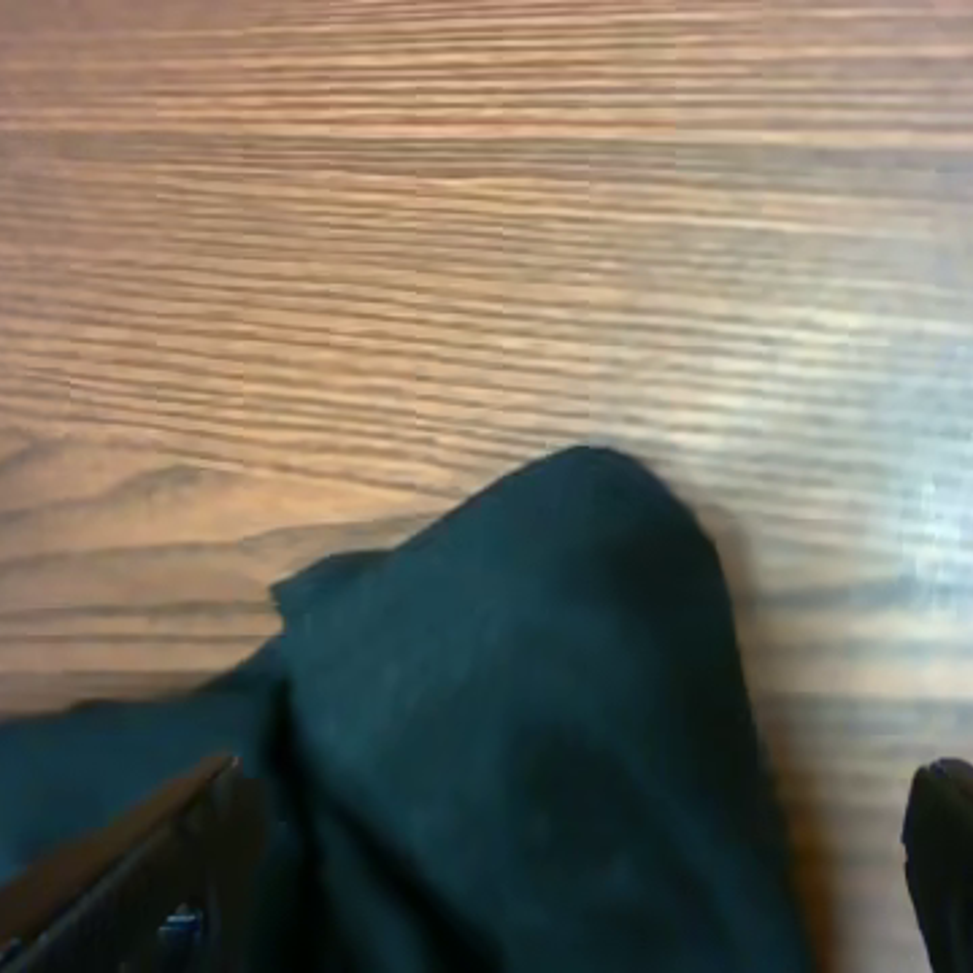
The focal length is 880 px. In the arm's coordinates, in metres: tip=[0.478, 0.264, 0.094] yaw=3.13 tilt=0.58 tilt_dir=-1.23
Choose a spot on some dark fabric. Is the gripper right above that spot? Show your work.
Dark fabric: at (555, 739)
Going straight down, the gripper lands at: (670, 703)
Error right in the picture: about -0.022 m
Error up in the picture: about -0.008 m
Picture right, in the arm's axes = (cos(yaw), sin(yaw)) = (cos(3.13), sin(3.13)) = (-1.000, 0.012)
Picture up, in the arm's axes = (-sin(yaw), cos(yaw)) = (-0.012, -1.000)
Move = error right * picture right + error up * picture up = -0.022 * (-1.000, 0.012) + (-0.008) * (-0.012, -1.000) = (0.022, 0.008) m
New position = tip + move = (0.478, 0.264) + (0.022, 0.008) = (0.500, 0.272) m
Distance to move = sqrt(0.022^2 + 0.008^2) = 0.023 m
Lined up (within 0.02 m)? 0.023 >= 0.02, so no
